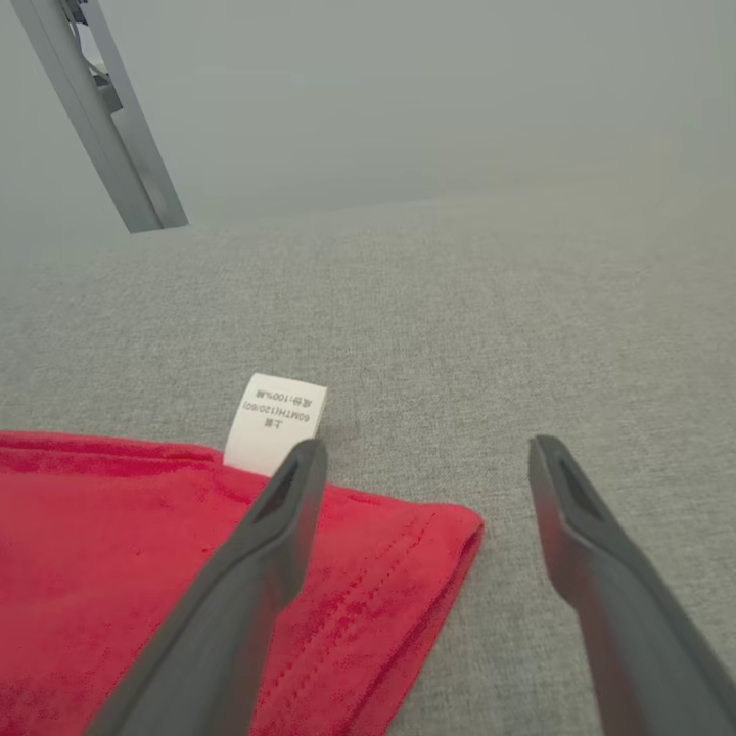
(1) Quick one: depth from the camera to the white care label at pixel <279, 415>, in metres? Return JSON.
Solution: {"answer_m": 0.155}
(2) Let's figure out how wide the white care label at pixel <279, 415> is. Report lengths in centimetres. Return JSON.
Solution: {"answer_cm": 2.5}
